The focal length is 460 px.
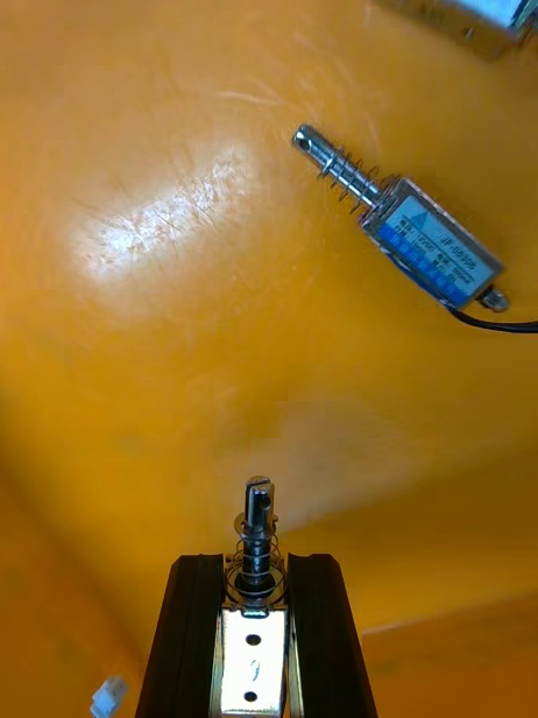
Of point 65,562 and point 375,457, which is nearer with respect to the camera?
point 375,457

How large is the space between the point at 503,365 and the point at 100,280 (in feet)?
0.366

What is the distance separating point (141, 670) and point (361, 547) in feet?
0.341

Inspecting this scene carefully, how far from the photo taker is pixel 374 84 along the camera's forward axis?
10.2 cm

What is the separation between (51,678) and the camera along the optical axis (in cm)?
14.6

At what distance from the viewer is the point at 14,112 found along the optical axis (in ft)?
0.370

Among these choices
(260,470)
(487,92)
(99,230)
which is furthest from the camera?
(260,470)

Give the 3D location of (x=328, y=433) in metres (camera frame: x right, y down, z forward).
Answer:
(0.018, 0.022, 0.135)

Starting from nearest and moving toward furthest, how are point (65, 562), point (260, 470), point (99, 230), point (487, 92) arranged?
1. point (487, 92)
2. point (99, 230)
3. point (260, 470)
4. point (65, 562)

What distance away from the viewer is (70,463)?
150mm

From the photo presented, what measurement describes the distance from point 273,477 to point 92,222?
91mm

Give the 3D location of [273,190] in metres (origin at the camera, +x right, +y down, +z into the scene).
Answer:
(0.001, -0.042, 0.113)

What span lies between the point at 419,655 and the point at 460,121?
15.7 centimetres

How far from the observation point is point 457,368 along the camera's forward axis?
0.405 ft

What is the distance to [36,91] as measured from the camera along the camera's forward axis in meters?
0.110

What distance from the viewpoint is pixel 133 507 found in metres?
0.154

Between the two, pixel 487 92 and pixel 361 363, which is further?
pixel 361 363

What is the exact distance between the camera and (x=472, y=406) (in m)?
0.127

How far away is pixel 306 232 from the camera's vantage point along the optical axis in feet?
0.378

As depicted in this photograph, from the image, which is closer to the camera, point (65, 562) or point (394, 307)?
point (394, 307)

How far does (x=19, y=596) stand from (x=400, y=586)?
0.411 ft

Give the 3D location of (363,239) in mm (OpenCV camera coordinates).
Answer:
(24, -30, 114)

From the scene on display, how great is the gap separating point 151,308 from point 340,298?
0.052m
